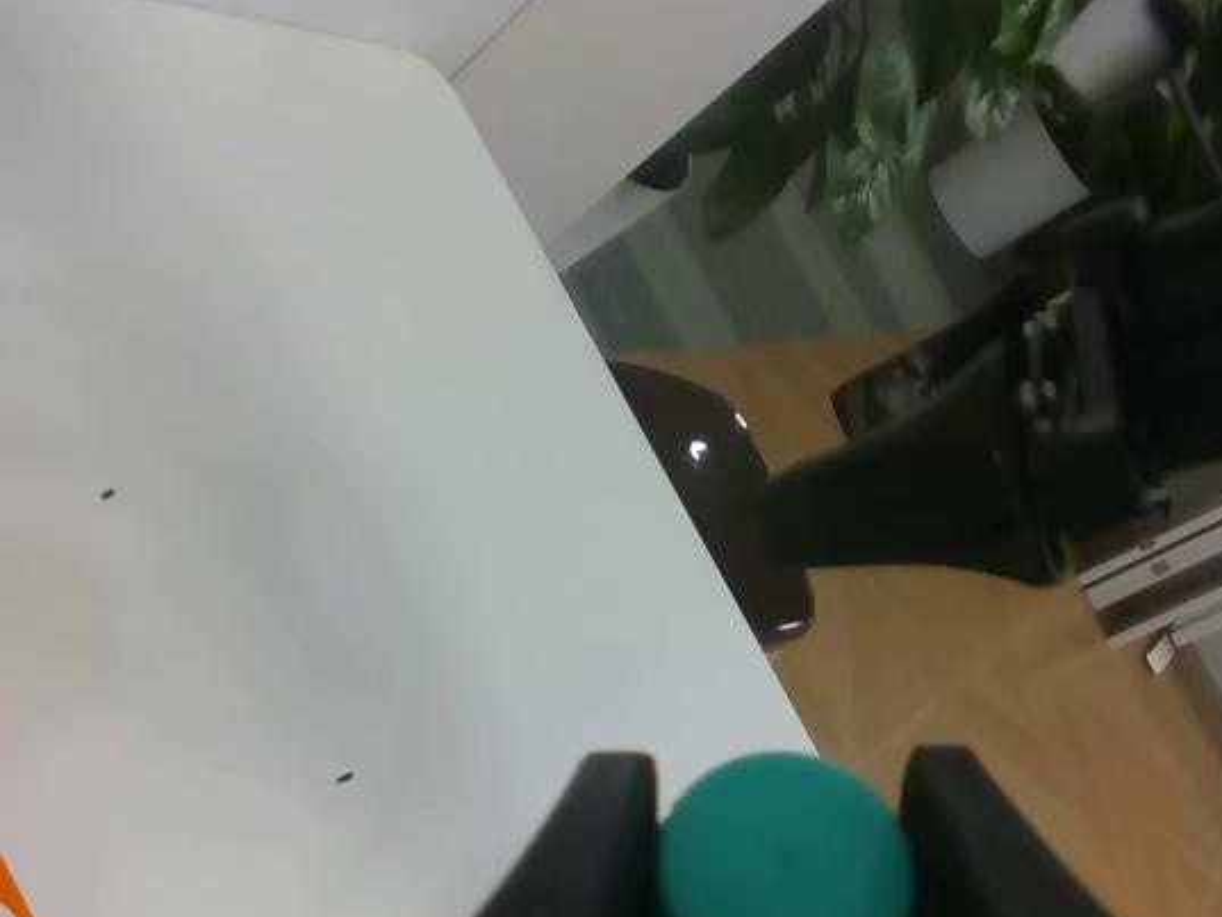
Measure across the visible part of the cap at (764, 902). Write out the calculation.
Physical span ≈ 2.0 cm
Endpoints: (661, 902), (913, 902)
Span in pixels = 913 − 661 = 252 px
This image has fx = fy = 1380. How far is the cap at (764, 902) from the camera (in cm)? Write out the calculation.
Depth = focal length × physical span ÷ span in pixels = 1380 × 2.0 ÷ 252 = 11.0 cm
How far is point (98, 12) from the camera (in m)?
0.52
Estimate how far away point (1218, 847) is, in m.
3.48
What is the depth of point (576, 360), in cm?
66.5
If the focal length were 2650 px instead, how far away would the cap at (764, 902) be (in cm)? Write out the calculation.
Depth = focal length × physical span ÷ span in pixels = 2650 × 2.0 ÷ 252 = 21.0 cm
